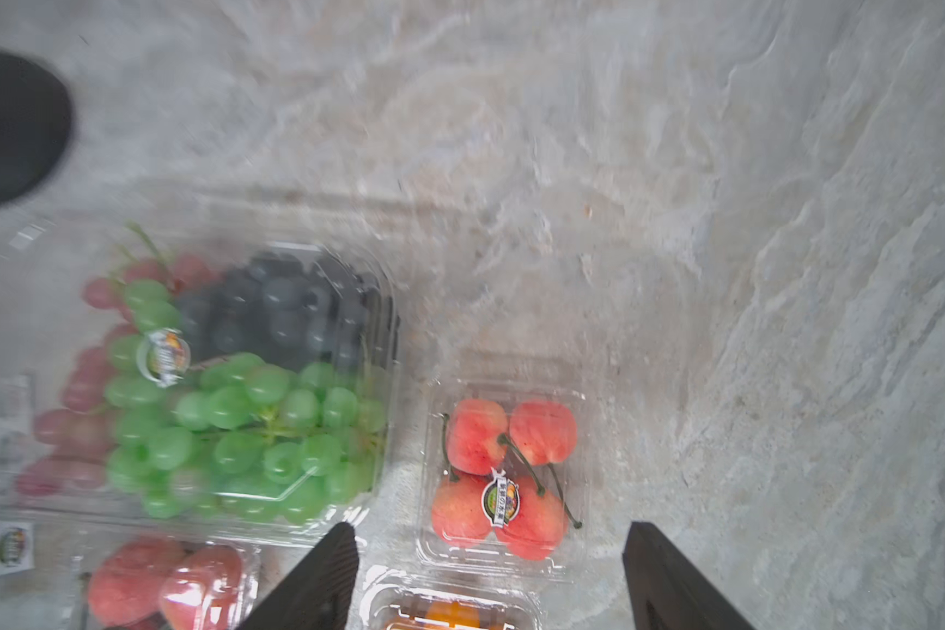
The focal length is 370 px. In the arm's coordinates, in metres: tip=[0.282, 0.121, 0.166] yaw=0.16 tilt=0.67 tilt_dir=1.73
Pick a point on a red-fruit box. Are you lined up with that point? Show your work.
Red-fruit box: at (500, 510)
Spot straight below the gripper: (491, 469)
Gap right in the picture ≈ 0.006 m
Gap up in the picture ≈ -0.020 m
Picture right, in the arm's axes = (cos(yaw), sin(yaw)) = (cos(0.16), sin(0.16)) = (0.987, 0.159)
Picture up, in the arm's axes = (-sin(yaw), cos(yaw)) = (-0.159, 0.987)
Move = gap right * picture right + gap up * picture up = 0.006 * (0.987, 0.159) + (-0.020) * (-0.159, 0.987) = (0.009, -0.019) m
Goal = tip + move = (0.282, 0.121) + (0.009, -0.019) = (0.291, 0.102) m
Length of the move = sqrt(0.009^2 + (-0.019)^2) = 0.021 m
Lined up (within 0.02 m)? 0.021 >= 0.02, so no
